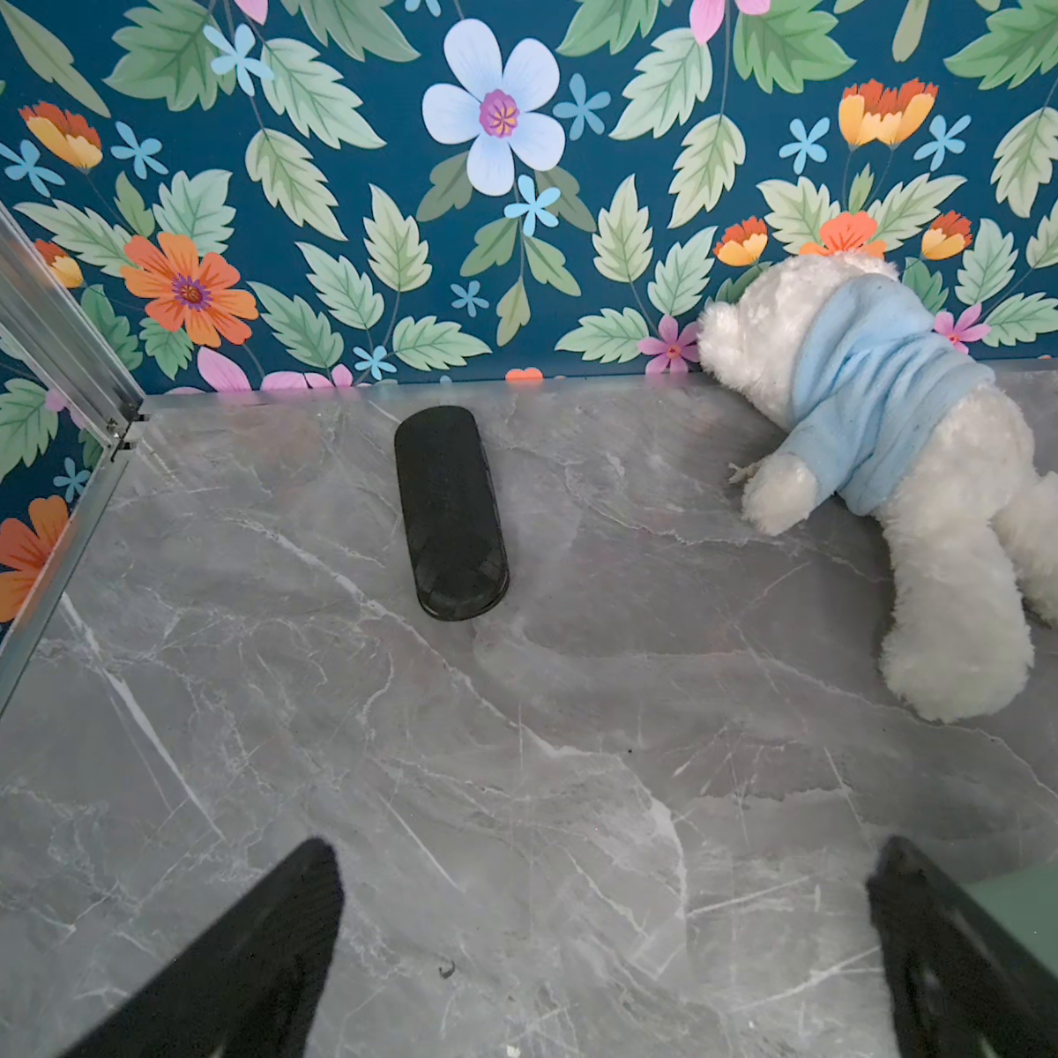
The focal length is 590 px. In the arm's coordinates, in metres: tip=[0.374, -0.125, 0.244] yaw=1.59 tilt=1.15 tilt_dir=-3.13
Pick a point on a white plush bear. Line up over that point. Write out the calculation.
White plush bear: at (893, 413)
Spot straight below the gripper: (605, 979)
Offset right in the picture: about 0.165 m
Offset up in the picture: about 0.243 m
Picture right, in the arm's axes = (cos(yaw), sin(yaw)) = (cos(1.59), sin(1.59)) = (-0.019, 1.000)
Picture up, in the arm's axes = (-sin(yaw), cos(yaw)) = (-1.000, -0.019)
Move = offset right * picture right + offset up * picture up = 0.165 * (-0.019, 1.000) + 0.243 * (-1.000, -0.019) = (-0.246, 0.160) m
Goal = tip + move = (0.374, -0.125) + (-0.246, 0.160) = (0.128, 0.035) m
Length of the move = sqrt((-0.246)^2 + 0.160^2) = 0.293 m
Lined up to begin with (within 0.02 m)? 0.293 >= 0.02, so no
